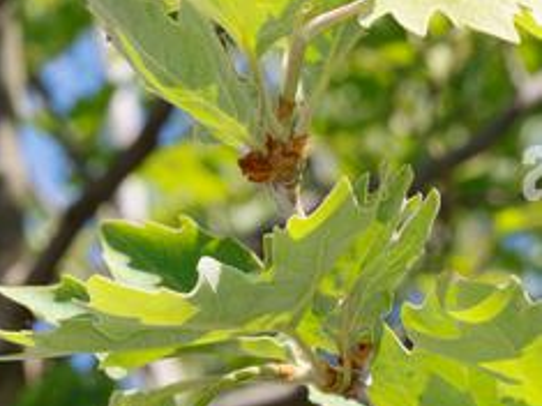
measured depth of the small green leaf at (167, 254) (centimeters) = 82.6
